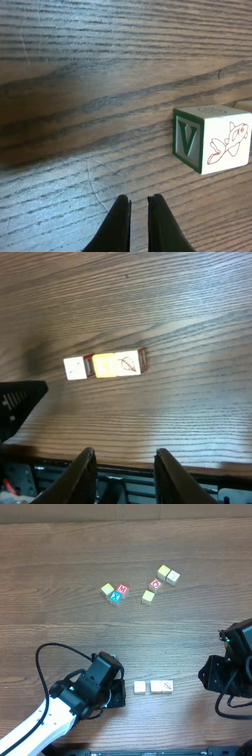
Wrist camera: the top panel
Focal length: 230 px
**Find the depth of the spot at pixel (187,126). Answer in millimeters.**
121 mm

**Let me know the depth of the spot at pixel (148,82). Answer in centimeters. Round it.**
12 cm

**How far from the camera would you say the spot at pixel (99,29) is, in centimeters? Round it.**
11 cm

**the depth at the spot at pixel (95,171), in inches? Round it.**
5 in

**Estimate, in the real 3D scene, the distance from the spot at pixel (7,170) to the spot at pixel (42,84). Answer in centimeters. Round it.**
4 cm

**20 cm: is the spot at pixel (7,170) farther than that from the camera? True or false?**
False

